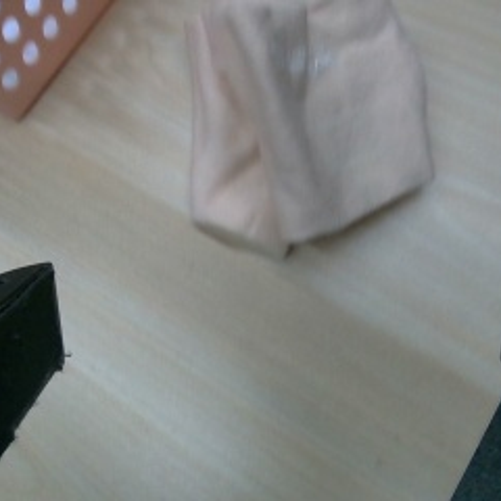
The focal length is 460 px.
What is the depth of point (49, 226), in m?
0.208
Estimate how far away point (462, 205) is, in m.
0.190
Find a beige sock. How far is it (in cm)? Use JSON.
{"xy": [309, 153], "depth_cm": 18.5}
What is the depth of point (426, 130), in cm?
19.7
